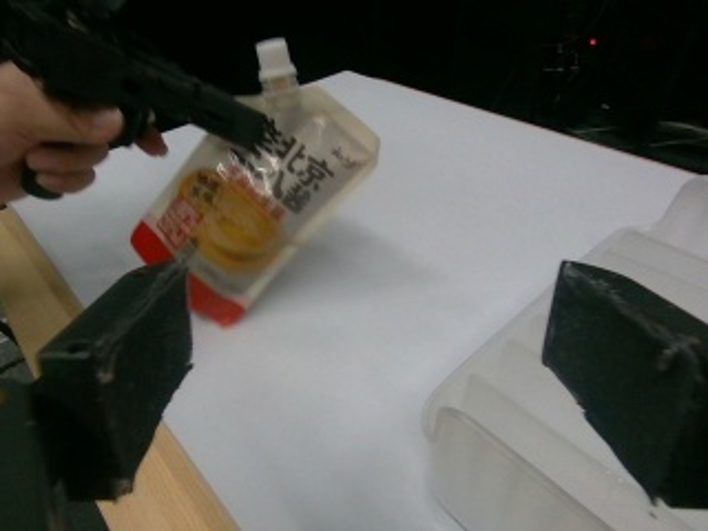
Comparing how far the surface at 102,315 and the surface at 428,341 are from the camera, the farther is the surface at 428,341.
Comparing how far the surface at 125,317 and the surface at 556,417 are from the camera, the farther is the surface at 556,417.
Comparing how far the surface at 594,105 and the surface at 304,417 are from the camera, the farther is the surface at 594,105.
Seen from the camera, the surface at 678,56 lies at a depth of 1625 millimetres.
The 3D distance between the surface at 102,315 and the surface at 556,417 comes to 195 millimetres.
